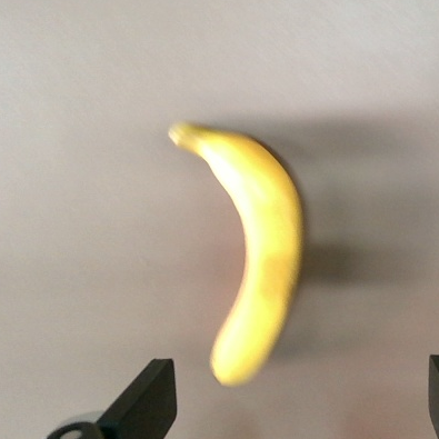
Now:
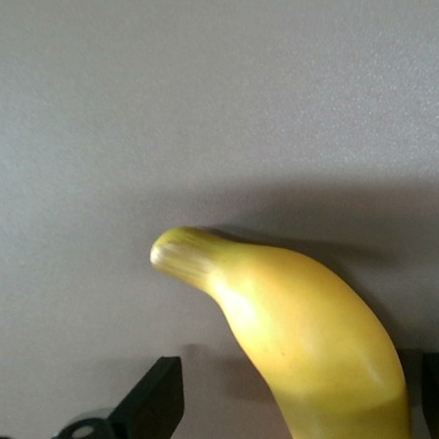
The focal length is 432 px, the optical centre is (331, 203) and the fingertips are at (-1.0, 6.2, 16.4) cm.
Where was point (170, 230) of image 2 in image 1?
[178, 123]
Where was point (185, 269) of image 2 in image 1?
[188, 143]
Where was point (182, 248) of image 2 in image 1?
[186, 132]
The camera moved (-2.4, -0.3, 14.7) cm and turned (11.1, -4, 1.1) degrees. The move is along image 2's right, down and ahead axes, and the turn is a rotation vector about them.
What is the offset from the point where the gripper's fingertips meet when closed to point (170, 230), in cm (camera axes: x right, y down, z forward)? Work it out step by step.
Match in image 1: (178, 123)
Lens distortion: small
Without the rotation = (178, 123) rotated by (-11.1, 4, -1.1) degrees = (213, 211)
Disparity in x = 213 - 170 = 43 px
Pixels from centre = 213 - 331 = -118 px
Depth = (focal length × move right - pixels from centre × move ahead) / disparity = (432 × (-2.4) - (-118) × 14.7) / 43 = (-1036.8 - (-1734.6)) / 43 = 697.8 / 43 = 16.2 cm
Right of the camera = (x - centre x) × depth / focal length = (170 - 331) × 16.2 / 432 = -6.0 cm
Down from the camera = (y - centre y) × depth / focal length = (230 - 203) × 16.2 / 432 = 1.0 cm
Offset = (right, down, depth) - fingertips = (-6.0, 1.0, 16.2) - (-1.0, 6.2, 16.4) = (-5.0, -5.2, -0.2) cm
Is that point where the fingertips would close? no
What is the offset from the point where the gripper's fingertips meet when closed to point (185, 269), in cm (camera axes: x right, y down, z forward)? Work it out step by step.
Match in image 1: (188, 143)
Lens distortion: small
Without the rotation = (188, 143) rotated by (-11.1, 4, -1.1) degrees = (221, 230)
Disparity in y = 230 - 269 = -39 px
Pixels from centre = 230 - 203 = 27 px
Depth = (focal length × move down - pixels from centre × move ahead) / disparity = (432 × (-0.3) - 27 × 14.7) / (-39) = (-129.6 - 396.9) / (-39) = -526.5 / (-39) = 13.5 cm
Right of the camera = (x - centre x) × depth / focal length = (185 - 331) × 13.5 / 432 = -4.6 cm
Down from the camera = (y - centre y) × depth / focal length = (269 - 203) × 13.5 / 432 = 2.1 cm
Offset = (right, down, depth) - fingertips = (-4.6, 2.1, 13.5) - (-1.0, 6.2, 16.4) = (-3.6, -4.1, -2.9) cm
Is that point where the fingertips would close? no
